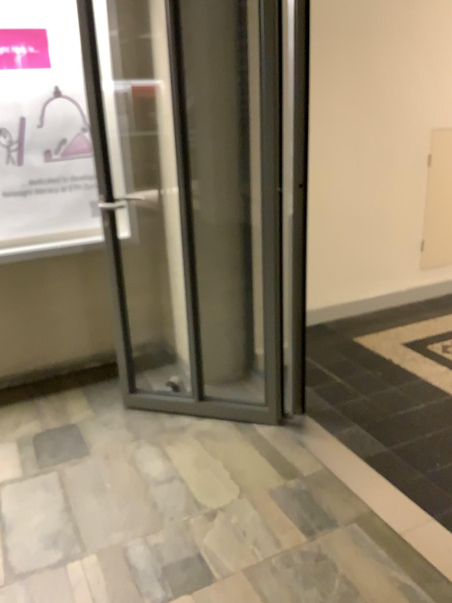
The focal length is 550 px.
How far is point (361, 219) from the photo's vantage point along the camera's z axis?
3730mm

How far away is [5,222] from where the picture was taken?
2.81 meters

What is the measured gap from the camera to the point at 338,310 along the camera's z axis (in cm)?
387

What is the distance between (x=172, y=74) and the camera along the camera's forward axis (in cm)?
257

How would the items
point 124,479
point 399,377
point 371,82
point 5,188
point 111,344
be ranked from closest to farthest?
point 124,479 → point 5,188 → point 399,377 → point 111,344 → point 371,82

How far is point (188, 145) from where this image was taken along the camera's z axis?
2.60 metres

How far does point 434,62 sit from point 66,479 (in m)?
3.36

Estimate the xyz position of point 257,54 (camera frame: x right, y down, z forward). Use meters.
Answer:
(0.12, -0.94, 2.08)

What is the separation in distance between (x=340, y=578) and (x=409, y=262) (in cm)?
274

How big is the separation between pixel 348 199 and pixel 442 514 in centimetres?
218

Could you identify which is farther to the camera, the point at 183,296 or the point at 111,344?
the point at 111,344

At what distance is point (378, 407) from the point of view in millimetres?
2704

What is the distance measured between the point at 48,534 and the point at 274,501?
2.75 ft

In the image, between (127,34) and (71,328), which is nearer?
(127,34)

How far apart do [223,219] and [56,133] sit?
0.98 m

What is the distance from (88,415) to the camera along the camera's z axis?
2.77 m

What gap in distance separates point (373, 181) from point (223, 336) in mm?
1618

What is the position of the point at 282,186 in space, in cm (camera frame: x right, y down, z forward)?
(23, -47, 225)

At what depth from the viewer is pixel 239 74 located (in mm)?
2350

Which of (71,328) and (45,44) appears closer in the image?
(45,44)

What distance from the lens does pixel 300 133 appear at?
219 cm

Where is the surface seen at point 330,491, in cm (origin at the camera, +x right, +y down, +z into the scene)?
(41, 74, 215)

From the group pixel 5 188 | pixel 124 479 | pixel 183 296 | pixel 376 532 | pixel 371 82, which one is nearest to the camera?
pixel 376 532
